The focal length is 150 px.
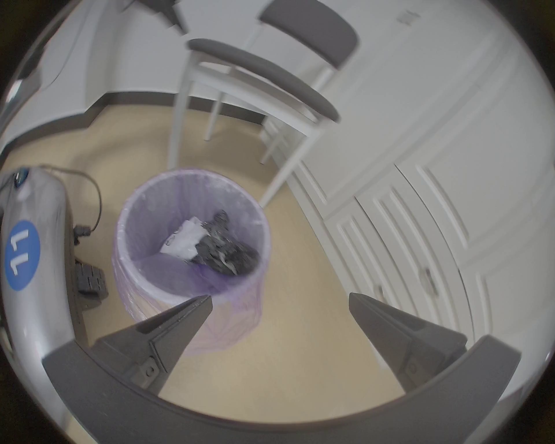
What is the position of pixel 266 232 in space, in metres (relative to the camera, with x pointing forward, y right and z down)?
(0.253, -0.017, 0.018)

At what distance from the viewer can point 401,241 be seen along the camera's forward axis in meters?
0.403

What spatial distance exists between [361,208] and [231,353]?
0.611 meters

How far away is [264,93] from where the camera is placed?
0.832ft

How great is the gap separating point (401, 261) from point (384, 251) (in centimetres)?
6.7

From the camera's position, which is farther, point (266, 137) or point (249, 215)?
point (266, 137)

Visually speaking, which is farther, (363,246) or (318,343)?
(363,246)

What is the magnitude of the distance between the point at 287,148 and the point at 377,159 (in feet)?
1.564

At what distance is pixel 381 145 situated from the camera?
418mm

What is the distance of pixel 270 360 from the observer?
323 mm

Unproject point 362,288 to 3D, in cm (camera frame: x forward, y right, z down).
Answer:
(52.8, 34.5, 26.9)

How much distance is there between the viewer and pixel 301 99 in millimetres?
254

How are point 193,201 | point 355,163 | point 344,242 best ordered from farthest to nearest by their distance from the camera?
point 344,242, point 355,163, point 193,201

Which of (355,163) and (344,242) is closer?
(355,163)

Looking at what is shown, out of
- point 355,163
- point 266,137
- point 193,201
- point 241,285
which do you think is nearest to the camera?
point 241,285

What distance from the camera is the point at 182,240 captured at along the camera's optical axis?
253 millimetres

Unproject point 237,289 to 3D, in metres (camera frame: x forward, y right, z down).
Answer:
(0.178, -0.051, 0.085)

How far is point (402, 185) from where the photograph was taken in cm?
38.4

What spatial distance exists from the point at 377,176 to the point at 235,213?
1.565 feet

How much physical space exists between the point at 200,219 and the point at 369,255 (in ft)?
1.847

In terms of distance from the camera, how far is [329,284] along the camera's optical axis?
1.927ft

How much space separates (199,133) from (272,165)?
0.459 metres

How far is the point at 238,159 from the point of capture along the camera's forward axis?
0.733 m
